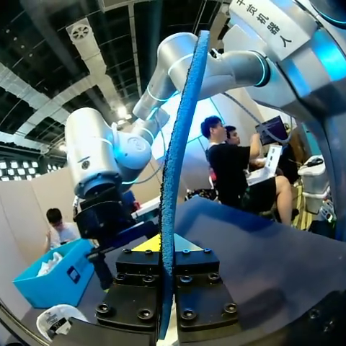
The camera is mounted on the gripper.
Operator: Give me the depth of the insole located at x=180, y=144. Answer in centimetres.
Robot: 7.5 cm
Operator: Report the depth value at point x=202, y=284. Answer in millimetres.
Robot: 60 mm
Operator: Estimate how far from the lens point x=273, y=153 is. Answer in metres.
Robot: 1.124 m
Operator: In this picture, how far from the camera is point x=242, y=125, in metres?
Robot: 2.270 m
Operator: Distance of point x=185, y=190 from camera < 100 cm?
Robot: no
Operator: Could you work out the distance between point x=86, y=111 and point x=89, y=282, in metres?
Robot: 0.579 m
